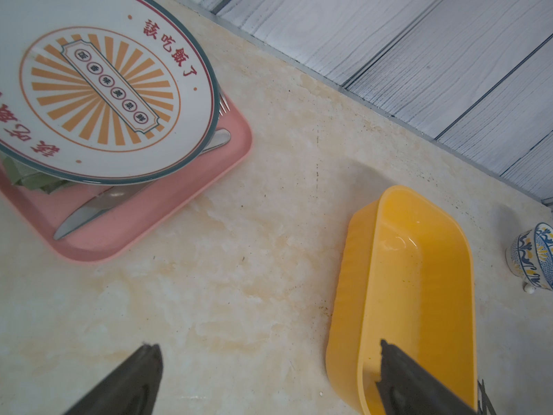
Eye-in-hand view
### How far forward of the tool tip is the yellow storage box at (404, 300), along the tool axis? Round it. Reply in plain English.
Roughly 17 centimeters.

### On which side, left or right, of the fingers is the yellow storage box? Reply in plain English.
Pretty sure it's right.

